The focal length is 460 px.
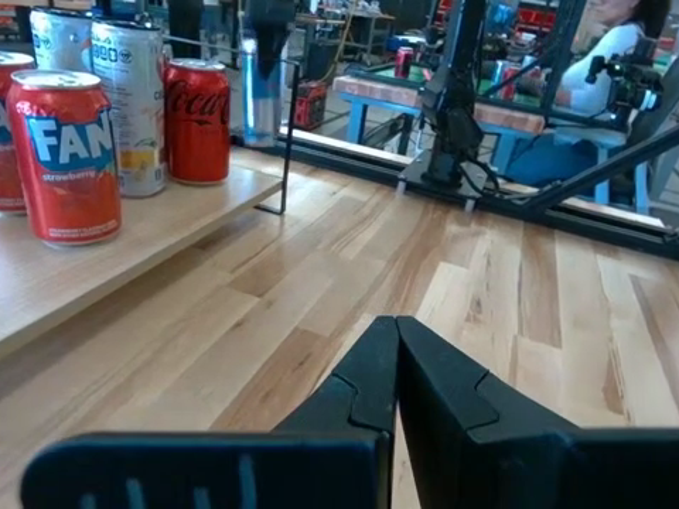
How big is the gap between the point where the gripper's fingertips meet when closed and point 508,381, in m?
0.289

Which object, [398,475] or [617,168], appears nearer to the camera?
[398,475]

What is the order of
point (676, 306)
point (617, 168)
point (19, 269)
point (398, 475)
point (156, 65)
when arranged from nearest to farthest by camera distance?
point (398, 475) → point (19, 269) → point (156, 65) → point (676, 306) → point (617, 168)

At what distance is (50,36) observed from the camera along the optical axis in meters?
0.394

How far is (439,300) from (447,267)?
0.074 meters

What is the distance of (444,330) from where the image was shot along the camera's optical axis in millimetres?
408

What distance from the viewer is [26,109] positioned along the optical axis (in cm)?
30.5

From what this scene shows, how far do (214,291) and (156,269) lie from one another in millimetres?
64

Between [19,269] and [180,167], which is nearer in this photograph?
[19,269]

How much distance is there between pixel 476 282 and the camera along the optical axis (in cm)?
49.5

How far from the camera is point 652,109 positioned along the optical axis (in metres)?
1.388

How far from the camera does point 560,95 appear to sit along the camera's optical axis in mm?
1884

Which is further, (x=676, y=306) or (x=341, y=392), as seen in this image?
(x=676, y=306)

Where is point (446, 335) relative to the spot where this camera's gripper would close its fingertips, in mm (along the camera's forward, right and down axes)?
(293, 81, 52)

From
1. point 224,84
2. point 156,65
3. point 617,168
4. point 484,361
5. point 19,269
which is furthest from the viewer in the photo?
point 617,168

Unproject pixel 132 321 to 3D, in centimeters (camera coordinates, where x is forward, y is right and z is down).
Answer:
(36.3, -16.2, 5.3)

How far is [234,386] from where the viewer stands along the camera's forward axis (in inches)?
12.52

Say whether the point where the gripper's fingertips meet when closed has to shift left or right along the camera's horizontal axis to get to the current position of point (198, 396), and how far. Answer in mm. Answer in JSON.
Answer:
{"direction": "left", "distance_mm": 107}

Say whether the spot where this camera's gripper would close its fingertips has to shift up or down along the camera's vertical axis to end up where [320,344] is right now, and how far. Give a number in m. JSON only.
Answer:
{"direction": "down", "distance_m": 0.052}

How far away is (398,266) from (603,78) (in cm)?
174.6

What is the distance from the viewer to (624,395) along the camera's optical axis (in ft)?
1.183

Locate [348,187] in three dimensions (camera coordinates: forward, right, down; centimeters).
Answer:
(70.0, 1.4, -10.2)

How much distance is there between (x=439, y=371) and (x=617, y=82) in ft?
6.678

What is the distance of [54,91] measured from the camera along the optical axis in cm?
30.5

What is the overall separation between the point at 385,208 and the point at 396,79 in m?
1.406

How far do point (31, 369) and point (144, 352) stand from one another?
0.069m

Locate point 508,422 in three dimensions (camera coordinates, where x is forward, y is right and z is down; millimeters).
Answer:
(58, 22, 22)
